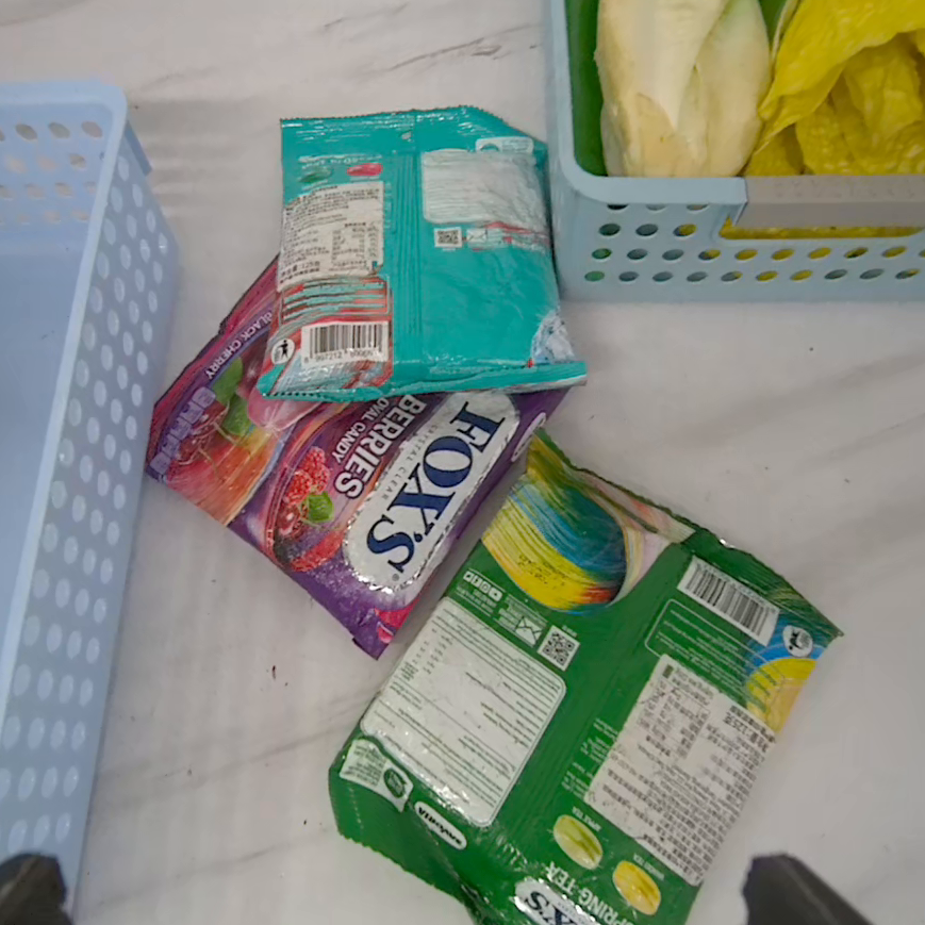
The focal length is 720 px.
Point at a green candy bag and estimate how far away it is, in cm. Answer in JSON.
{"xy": [561, 741], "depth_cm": 26.2}
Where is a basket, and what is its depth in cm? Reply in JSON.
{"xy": [639, 231], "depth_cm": 29.1}
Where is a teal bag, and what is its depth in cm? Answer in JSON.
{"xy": [412, 276], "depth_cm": 30.9}
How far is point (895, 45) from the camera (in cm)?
28.2
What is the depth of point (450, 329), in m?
0.30
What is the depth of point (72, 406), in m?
0.26
